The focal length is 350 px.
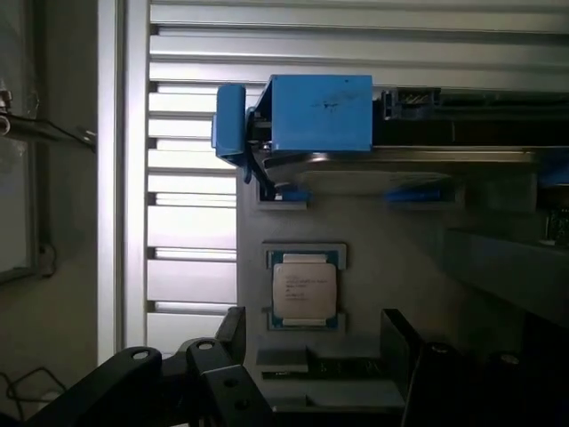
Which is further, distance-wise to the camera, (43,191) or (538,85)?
(43,191)

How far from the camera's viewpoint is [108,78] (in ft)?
0.807

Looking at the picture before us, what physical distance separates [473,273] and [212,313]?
0.174 meters

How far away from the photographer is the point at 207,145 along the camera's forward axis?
0.821ft

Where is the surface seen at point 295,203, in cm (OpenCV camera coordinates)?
(0.8, -0.9, 23.1)

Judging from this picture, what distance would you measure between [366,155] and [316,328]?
0.558 ft

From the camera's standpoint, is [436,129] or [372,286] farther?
[372,286]

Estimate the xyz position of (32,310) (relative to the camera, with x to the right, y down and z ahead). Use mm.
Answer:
(-788, 292, 1085)

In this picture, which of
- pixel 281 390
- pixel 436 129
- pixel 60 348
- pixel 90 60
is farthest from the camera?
pixel 60 348

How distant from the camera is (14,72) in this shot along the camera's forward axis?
36.36 inches

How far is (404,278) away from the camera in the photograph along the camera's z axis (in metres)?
0.243

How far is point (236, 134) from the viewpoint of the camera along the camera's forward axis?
0.084m

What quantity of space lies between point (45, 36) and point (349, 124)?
1.272 metres

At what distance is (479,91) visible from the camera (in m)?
0.244

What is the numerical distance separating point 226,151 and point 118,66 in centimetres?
21.2

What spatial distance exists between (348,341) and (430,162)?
17.8cm

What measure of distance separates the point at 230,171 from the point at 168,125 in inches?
2.18

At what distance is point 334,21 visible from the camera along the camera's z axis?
0.243 metres

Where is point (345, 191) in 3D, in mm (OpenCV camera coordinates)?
(39, -16, 219)

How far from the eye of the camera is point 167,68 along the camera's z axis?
0.247 metres

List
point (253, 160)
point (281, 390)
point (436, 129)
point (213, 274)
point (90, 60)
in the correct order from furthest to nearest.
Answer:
1. point (90, 60)
2. point (213, 274)
3. point (281, 390)
4. point (253, 160)
5. point (436, 129)

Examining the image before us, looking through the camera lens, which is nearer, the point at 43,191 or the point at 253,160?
the point at 253,160

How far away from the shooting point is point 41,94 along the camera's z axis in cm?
101.6
